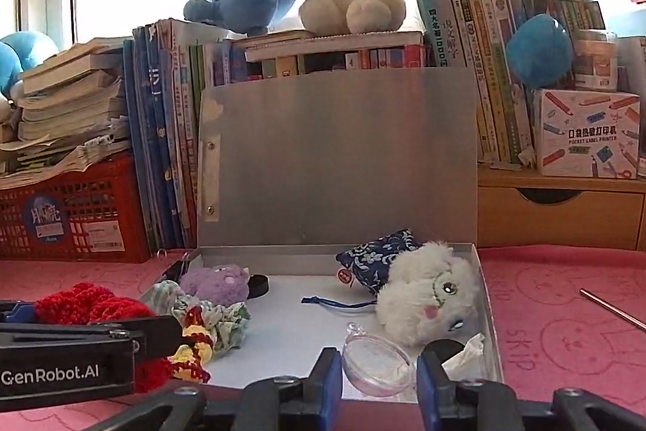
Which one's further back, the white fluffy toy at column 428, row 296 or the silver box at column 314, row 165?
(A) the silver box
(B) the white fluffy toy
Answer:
A
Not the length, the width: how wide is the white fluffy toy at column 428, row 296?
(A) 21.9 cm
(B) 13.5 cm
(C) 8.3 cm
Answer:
C
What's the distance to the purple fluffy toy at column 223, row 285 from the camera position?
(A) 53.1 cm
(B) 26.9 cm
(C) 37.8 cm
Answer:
C
